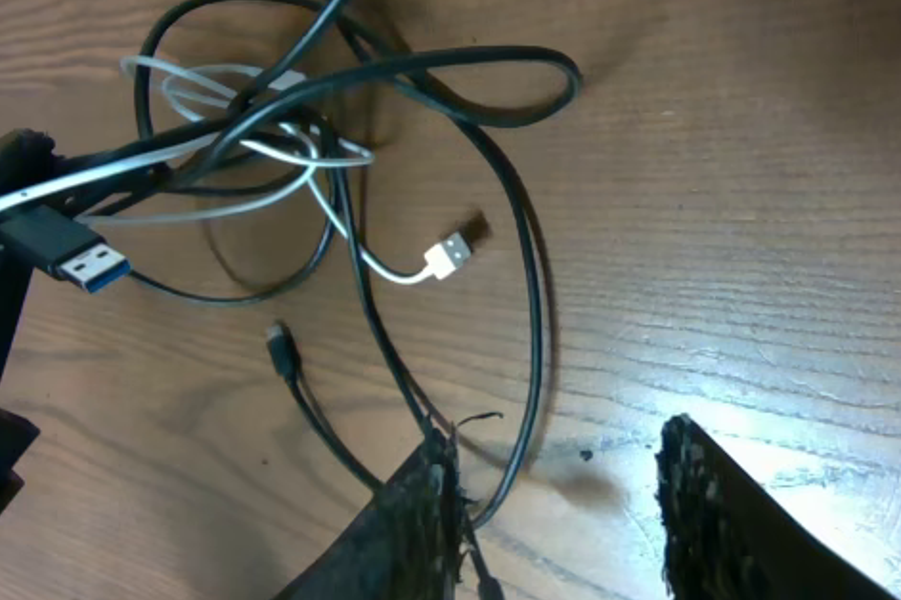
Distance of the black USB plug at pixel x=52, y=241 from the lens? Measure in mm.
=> 179 millimeters
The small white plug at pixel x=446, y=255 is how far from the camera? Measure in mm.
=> 274 millimeters
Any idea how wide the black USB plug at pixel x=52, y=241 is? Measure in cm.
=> 1.6 centimeters
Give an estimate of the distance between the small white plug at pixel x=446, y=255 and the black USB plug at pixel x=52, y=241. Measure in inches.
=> 5.4 inches
